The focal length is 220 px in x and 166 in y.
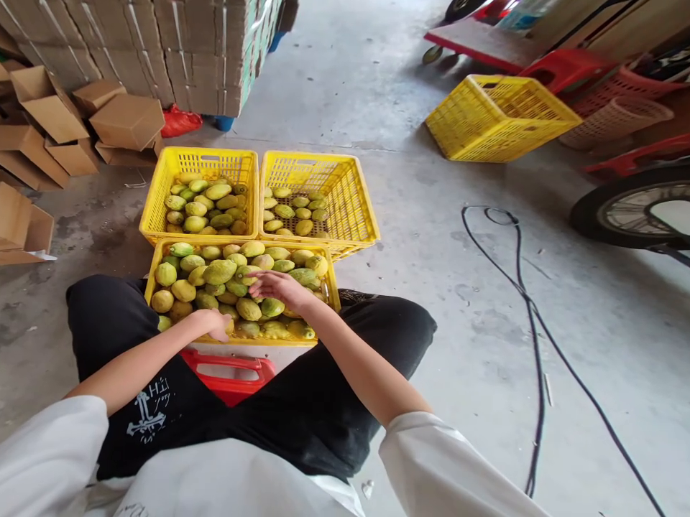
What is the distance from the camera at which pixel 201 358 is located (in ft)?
1.73

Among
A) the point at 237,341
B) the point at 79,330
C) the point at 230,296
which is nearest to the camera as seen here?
the point at 79,330

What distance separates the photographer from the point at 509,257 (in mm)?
1423

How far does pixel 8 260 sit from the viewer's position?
0.36 m

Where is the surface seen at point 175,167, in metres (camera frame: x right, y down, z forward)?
(-0.584, -0.473, 0.682)

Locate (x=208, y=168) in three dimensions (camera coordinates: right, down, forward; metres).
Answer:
(-0.472, -0.472, 0.745)

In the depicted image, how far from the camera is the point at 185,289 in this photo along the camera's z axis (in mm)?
447

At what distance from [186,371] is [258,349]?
378mm

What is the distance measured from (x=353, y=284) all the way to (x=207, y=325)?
0.70m

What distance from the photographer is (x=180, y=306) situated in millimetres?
458

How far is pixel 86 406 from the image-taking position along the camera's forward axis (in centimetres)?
14.2

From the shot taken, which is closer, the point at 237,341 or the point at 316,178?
the point at 237,341

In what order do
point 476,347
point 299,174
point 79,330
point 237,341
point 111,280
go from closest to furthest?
point 79,330, point 111,280, point 237,341, point 299,174, point 476,347

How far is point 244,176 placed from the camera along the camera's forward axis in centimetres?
84.8

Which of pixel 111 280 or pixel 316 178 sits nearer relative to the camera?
pixel 111 280

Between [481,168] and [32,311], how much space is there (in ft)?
7.70

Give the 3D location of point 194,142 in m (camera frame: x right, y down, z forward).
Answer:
(-0.720, -0.835, 0.997)

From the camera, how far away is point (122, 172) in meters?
0.71

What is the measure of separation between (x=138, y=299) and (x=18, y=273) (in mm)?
854

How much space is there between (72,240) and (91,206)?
22.8cm

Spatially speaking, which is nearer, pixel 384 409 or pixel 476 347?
pixel 384 409

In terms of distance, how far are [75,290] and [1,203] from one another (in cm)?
67.8

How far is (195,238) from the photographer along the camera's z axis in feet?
1.74
